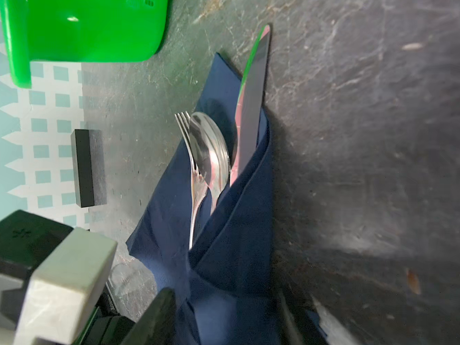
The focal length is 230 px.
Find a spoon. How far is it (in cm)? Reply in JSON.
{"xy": [207, 140], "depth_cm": 13.1}
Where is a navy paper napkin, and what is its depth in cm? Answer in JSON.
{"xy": [218, 276], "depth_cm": 10.2}
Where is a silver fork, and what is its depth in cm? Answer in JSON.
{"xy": [198, 183], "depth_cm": 16.1}
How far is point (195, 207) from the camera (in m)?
0.16
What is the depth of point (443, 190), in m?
0.07
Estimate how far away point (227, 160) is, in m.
0.13
